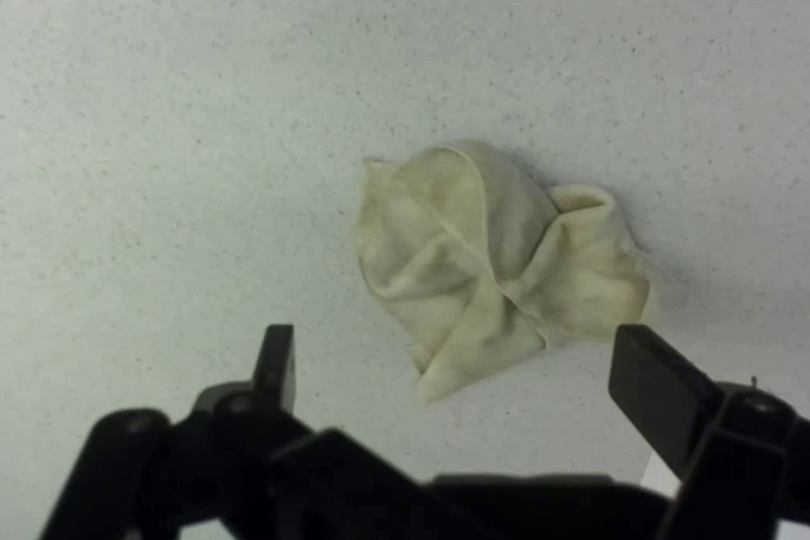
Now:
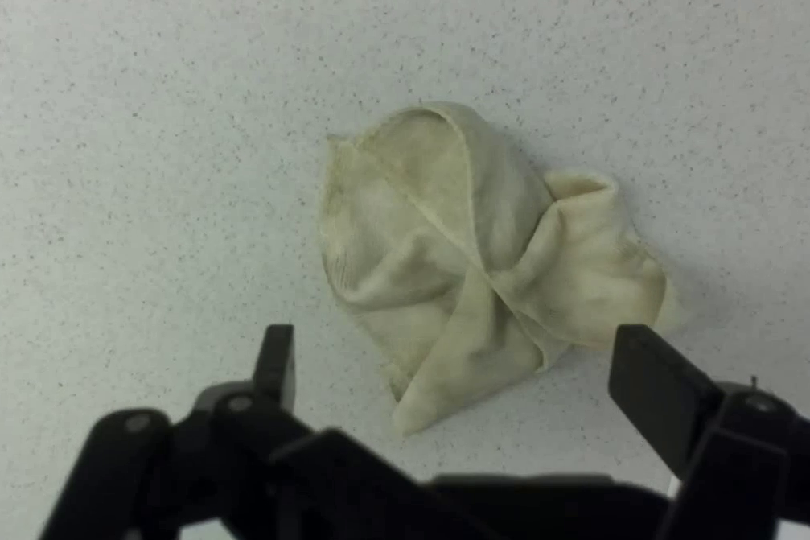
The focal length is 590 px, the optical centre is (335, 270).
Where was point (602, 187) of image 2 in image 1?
[601, 203]
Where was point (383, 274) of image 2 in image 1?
[410, 273]
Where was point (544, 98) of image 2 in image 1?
[554, 123]
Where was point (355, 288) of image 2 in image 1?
[385, 284]
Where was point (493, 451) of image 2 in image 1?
[503, 415]
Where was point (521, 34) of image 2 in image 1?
[534, 68]
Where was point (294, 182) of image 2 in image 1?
[335, 195]
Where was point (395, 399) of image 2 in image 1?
[419, 373]
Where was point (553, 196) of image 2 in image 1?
[558, 210]
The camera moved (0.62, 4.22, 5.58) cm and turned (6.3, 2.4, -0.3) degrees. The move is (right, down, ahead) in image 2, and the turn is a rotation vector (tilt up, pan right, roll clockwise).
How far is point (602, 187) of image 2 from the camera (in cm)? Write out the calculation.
In image 1: (601, 203)
Lens distortion: small
Corrected for the turn = (601, 203) rotated by (-6.3, -2.4, 0.3) degrees = (570, 270)
Shift in y = 270 - 187 = 83 px
Pixels from centre = 270 - 270 = 0 px
Depth = (focal length * move down - pixels from centre * move ahead) / shift = (590 * 4.22 - 0 * 5.58) / 83 = (2489.8 - 0) / 83 = 2489.8 / 83 = 30.0 cm
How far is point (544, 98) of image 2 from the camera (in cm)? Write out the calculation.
In image 1: (554, 123)
Lens distortion: small
Corrected for the turn = (554, 123) rotated by (-6.3, -2.4, 0.3) degrees = (523, 193)
Shift in y = 193 - 98 = 95 px
Pixels from centre = 193 - 270 = -77 px
Depth = (focal length * move down - pixels from centre * move ahead) / shift = (590 * 4.22 - (-77) * 5.58) / 95 = (2489.8 - (-429.66)) / 95 = 2919.46 / 95 = 30.7 cm
